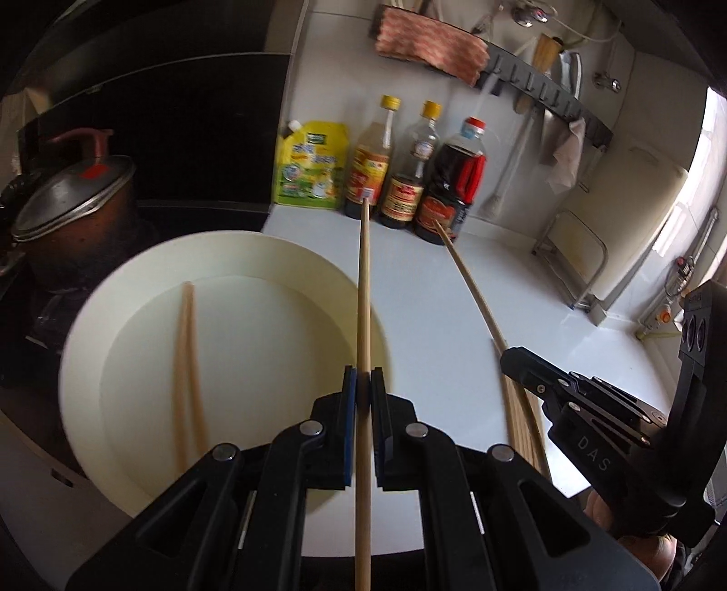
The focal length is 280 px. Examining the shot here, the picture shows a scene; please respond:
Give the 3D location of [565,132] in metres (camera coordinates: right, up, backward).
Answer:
(0.456, 0.388, -0.411)

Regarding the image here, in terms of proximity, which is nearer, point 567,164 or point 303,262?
point 303,262

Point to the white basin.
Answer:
(105,328)

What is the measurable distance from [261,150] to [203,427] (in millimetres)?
429

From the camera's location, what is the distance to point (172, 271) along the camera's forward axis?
26.2 cm

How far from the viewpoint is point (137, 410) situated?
6.76 inches

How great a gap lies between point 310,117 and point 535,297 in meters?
0.575

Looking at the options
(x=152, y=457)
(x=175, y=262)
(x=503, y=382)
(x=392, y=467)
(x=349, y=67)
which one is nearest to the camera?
(x=392, y=467)

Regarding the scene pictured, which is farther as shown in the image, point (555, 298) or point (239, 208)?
point (555, 298)

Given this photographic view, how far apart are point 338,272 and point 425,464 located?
22.6 cm

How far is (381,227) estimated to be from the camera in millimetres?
531

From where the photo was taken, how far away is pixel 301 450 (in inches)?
2.61

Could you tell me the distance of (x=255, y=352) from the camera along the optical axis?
25.0 centimetres

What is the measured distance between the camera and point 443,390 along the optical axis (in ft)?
0.975

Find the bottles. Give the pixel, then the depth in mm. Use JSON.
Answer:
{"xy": [411, 182], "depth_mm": 472}

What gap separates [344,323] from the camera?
0.285m

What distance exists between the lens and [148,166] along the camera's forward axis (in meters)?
0.376

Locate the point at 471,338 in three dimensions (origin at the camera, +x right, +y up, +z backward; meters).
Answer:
(0.153, -0.047, -0.369)

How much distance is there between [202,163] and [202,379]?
1.332 feet
